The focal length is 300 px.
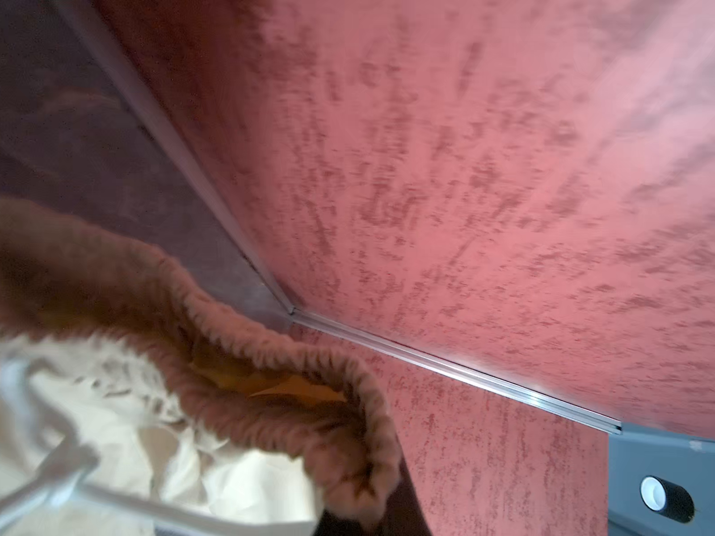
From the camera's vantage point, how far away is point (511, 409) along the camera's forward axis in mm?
833

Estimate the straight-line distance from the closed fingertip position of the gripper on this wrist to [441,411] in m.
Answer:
0.834

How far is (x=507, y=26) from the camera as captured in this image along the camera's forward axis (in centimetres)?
12.6

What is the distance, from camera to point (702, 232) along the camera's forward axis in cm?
17.4

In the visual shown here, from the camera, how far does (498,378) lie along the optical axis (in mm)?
817

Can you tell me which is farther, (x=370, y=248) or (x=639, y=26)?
(x=370, y=248)

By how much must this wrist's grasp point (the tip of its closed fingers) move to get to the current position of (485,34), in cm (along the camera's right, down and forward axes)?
(5.4, -14.8, 3.7)

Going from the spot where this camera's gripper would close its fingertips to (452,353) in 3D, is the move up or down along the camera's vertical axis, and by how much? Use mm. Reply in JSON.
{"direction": "down", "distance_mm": 139}

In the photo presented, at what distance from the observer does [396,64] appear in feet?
0.518

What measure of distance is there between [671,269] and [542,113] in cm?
16.3

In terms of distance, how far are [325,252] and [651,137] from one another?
0.339 m

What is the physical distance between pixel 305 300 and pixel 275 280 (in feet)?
0.403

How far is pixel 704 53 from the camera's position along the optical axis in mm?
109

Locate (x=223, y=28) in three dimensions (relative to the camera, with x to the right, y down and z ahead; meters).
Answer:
(-0.078, -0.132, 0.179)

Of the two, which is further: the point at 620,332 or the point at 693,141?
the point at 620,332

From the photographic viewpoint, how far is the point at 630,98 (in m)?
0.130

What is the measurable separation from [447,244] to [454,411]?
69.3 cm

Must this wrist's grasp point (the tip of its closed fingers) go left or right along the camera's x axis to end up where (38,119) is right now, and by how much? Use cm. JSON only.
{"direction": "left", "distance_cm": 18.3}

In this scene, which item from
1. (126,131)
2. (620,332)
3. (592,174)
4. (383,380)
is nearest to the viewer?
(592,174)

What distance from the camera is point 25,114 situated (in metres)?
0.172

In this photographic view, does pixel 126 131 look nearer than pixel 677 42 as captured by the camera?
No

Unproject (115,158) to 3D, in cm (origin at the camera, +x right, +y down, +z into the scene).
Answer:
(-17.6, -7.4, 22.6)

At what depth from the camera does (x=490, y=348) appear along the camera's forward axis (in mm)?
548

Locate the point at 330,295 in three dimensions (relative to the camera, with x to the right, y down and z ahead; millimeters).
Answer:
(-55, 52, 618)

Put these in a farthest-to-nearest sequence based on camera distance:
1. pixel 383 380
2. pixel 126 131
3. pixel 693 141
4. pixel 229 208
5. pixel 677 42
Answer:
pixel 383 380 > pixel 229 208 > pixel 126 131 > pixel 693 141 > pixel 677 42

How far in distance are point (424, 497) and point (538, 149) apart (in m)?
0.849

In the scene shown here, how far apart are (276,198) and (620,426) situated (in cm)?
104.5
